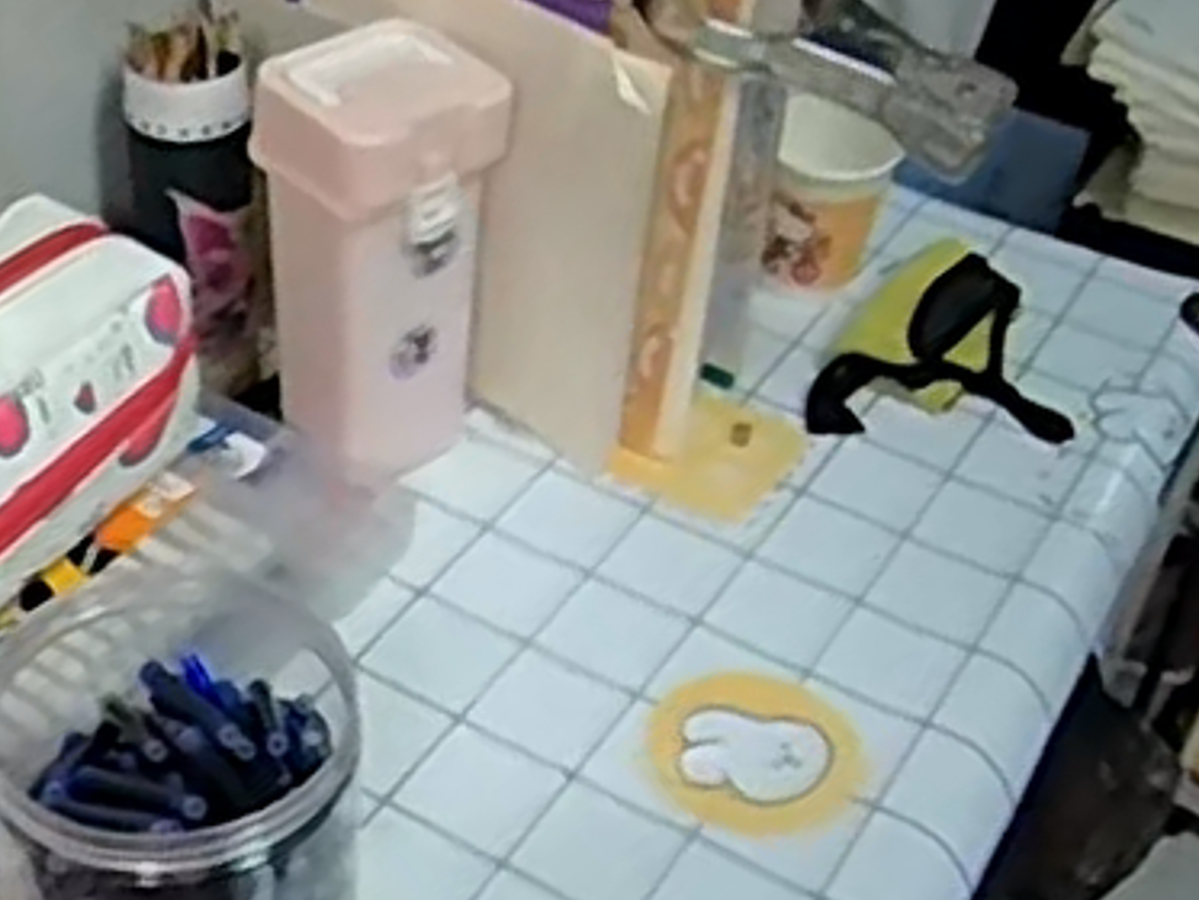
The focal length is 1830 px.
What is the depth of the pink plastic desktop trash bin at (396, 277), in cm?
71.9
